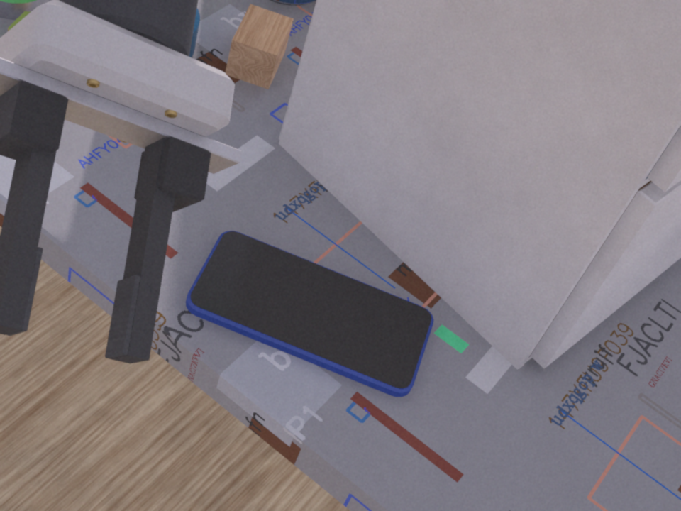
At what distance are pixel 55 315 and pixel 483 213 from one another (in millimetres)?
907

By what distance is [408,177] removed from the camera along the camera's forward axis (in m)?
0.674

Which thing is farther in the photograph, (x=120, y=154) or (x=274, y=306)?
(x=120, y=154)

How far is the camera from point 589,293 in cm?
61.9

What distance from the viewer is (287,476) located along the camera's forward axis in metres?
1.344

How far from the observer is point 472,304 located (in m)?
0.683

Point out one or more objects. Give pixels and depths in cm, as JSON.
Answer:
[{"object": "block", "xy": [258, 46], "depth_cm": 76.9}]

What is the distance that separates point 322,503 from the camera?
4.369ft

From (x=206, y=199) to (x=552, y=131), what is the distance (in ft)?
0.800

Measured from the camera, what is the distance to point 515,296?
0.651 metres

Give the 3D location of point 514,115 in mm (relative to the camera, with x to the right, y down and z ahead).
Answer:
(96, -77, 590)

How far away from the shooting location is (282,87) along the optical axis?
79.7 centimetres

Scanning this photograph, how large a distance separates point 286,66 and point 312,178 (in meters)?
0.116

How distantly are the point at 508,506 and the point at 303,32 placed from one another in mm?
415

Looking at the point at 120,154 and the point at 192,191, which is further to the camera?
the point at 120,154

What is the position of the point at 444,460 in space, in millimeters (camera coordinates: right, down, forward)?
(60, 119, 621)

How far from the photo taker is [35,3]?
2.529ft

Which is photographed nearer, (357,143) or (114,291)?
(114,291)
